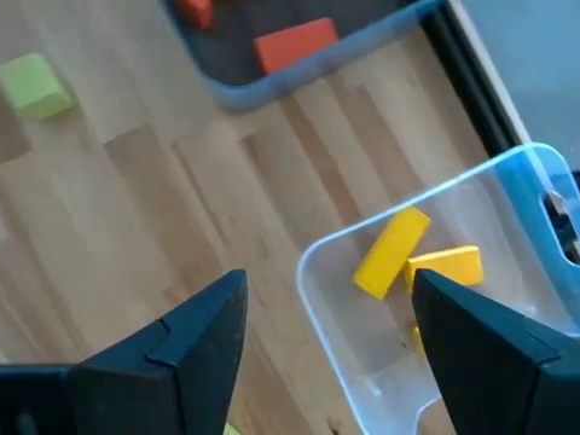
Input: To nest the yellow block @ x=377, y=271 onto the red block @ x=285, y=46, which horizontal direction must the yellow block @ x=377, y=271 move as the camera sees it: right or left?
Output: left
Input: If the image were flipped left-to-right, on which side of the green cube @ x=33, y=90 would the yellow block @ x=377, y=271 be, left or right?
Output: left
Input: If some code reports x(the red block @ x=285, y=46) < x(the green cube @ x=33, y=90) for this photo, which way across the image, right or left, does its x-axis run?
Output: left
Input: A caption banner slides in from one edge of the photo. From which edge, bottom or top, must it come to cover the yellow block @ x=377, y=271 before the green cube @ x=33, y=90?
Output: bottom
